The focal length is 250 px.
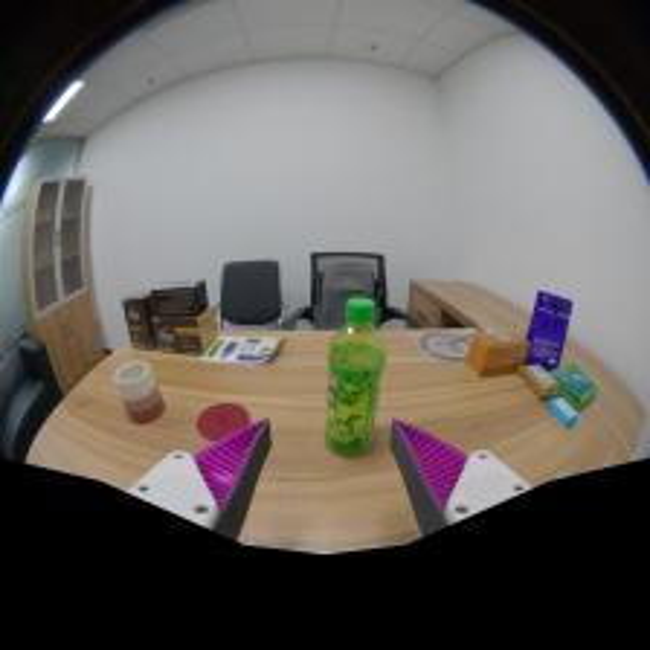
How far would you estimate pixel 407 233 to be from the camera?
1.64 metres

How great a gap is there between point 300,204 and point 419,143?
3.308ft

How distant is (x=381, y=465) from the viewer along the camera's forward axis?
282 millimetres

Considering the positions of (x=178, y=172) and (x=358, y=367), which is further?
(x=178, y=172)

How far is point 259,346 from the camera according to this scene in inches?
23.70

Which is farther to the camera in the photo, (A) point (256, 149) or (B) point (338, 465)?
(A) point (256, 149)

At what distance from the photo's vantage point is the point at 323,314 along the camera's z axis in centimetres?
122.5

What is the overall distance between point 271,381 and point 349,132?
1729 millimetres

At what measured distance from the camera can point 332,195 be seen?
154.8 centimetres

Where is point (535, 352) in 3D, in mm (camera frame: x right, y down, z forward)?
(485, 67, 432)

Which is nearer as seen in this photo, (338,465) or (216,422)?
(338,465)

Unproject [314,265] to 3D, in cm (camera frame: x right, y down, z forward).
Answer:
(-6.5, -31.5, 135.3)

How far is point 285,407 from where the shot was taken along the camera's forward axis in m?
0.40

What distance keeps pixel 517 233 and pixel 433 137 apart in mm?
1056

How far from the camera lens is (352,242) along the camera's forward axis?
1661 mm

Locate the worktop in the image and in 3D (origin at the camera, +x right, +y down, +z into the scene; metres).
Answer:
(306, 500), at (-0.023, 0.200, 0.234)

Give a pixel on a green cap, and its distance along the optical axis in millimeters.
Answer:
(361, 309), 242 millimeters

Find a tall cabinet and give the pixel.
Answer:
(59, 271)

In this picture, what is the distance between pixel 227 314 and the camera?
1484mm

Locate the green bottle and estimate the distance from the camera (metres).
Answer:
[352, 381], 0.252 metres

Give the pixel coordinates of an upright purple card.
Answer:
(549, 329)

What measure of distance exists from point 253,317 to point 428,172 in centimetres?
157.4

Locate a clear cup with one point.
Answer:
(137,390)
